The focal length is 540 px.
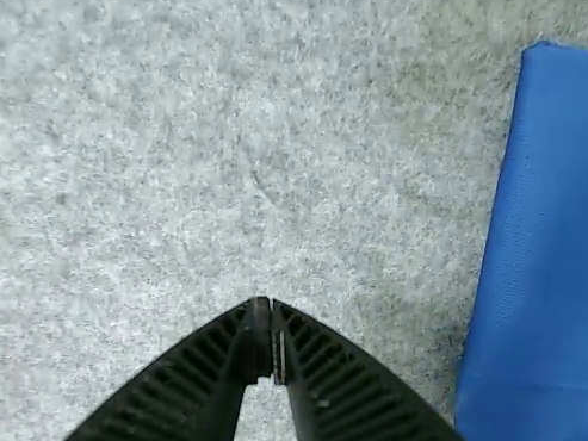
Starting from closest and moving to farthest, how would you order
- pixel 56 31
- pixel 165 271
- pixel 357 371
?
pixel 357 371
pixel 56 31
pixel 165 271

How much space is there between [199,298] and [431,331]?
0.09m

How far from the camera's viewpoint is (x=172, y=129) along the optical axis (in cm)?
17.5

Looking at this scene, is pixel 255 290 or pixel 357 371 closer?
pixel 357 371

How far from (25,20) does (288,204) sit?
0.10 m

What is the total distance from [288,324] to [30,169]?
0.11 meters

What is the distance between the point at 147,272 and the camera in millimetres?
192

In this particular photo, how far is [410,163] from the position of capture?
0.18 metres

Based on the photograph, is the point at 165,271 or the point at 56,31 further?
the point at 165,271

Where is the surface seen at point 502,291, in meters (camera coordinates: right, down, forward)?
(0.074, 0.025, 0.194)

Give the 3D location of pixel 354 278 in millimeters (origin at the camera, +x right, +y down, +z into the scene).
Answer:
(22, 21, 194)

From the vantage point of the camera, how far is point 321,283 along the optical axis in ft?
0.64

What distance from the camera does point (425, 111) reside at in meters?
0.17

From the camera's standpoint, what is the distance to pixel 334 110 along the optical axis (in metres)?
0.17

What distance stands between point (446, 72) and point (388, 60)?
0.02 meters

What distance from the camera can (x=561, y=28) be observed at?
6.50 inches

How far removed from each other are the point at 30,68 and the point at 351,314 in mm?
134

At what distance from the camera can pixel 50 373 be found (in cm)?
20.7

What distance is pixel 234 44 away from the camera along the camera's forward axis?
166mm

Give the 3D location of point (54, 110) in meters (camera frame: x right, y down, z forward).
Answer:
(-0.076, -0.035, 0.172)

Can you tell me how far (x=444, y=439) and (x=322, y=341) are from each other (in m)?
0.03

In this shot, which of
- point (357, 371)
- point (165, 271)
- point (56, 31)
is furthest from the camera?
point (165, 271)

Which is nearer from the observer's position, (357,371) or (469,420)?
(357,371)
